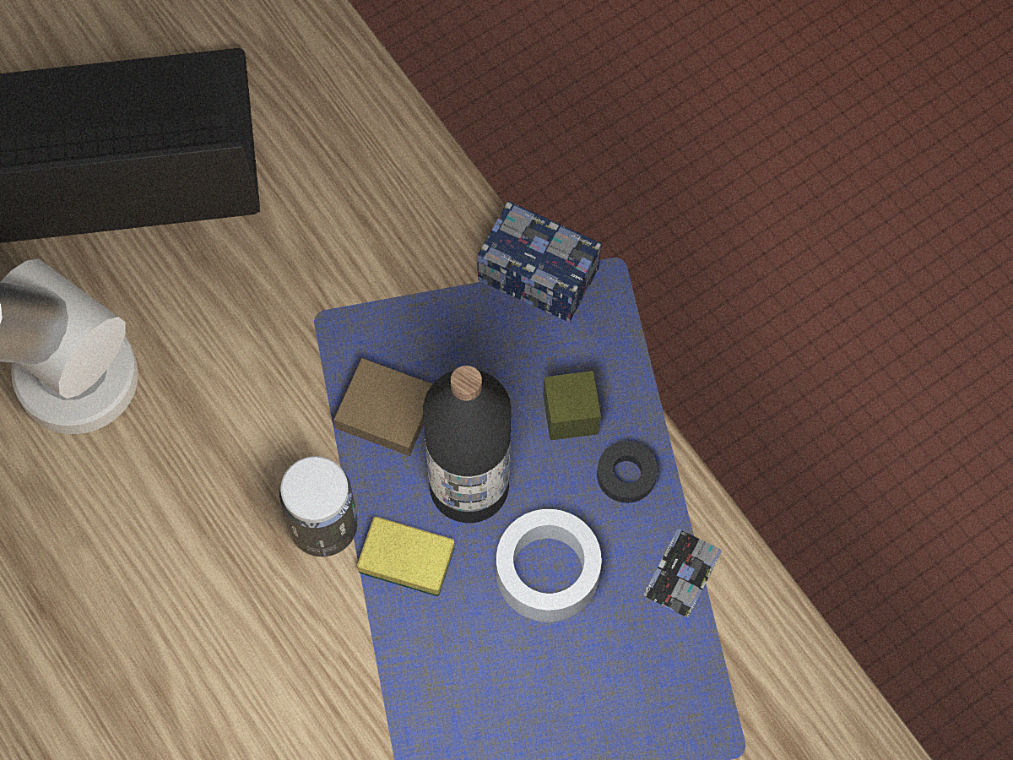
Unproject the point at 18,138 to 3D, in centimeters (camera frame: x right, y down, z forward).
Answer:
(-57.3, -28.4, 238.0)

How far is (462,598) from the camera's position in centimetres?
219.0

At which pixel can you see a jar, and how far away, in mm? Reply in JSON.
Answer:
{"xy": [318, 506], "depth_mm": 2092}

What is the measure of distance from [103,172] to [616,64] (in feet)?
3.868

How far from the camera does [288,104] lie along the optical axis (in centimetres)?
241.5

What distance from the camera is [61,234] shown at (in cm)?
233.9

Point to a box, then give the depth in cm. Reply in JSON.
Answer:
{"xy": [539, 261], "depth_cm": 226.4}

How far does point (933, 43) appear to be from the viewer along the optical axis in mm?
3173

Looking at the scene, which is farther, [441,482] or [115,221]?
[115,221]

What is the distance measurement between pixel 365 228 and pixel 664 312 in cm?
76.1

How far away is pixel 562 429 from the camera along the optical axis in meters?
2.231

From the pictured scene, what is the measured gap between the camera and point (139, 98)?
7.883ft

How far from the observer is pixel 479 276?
2.319 meters

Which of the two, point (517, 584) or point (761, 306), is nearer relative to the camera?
point (517, 584)

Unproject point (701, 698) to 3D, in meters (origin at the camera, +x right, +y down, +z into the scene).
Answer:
(0.207, 0.338, 2.151)

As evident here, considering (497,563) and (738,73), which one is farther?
(738,73)

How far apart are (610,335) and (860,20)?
111.0 centimetres

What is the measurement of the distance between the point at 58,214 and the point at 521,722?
2.514 ft

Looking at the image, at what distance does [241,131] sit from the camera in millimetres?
2387
